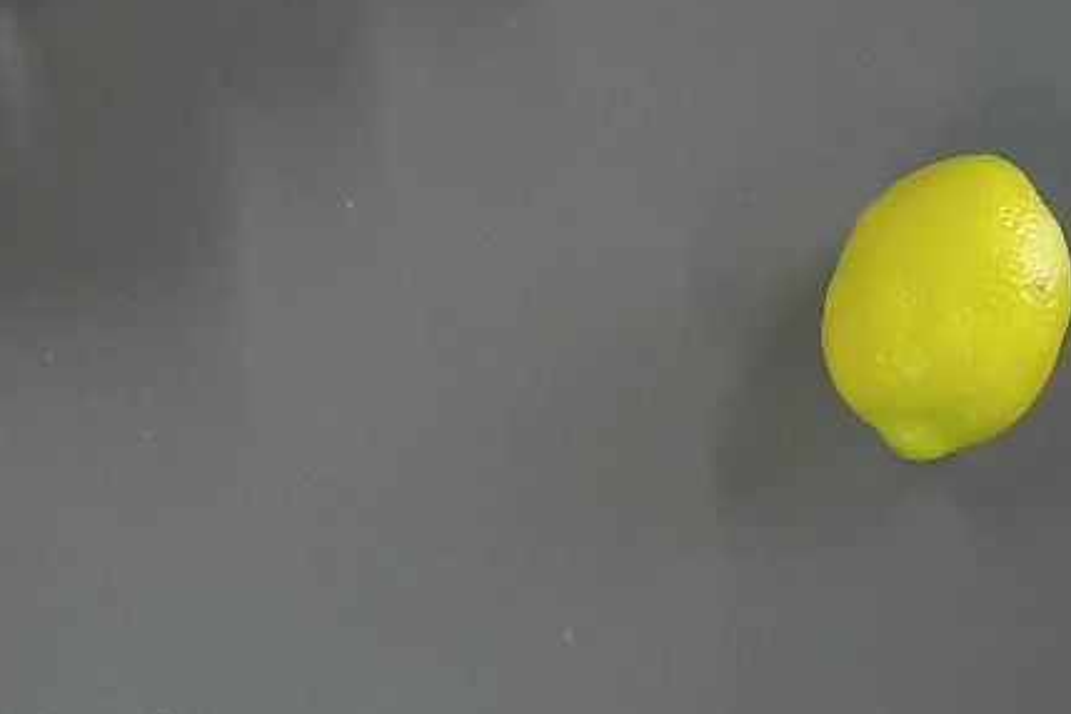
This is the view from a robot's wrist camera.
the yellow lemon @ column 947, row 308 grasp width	8 cm.
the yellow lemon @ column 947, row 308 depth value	31 cm.
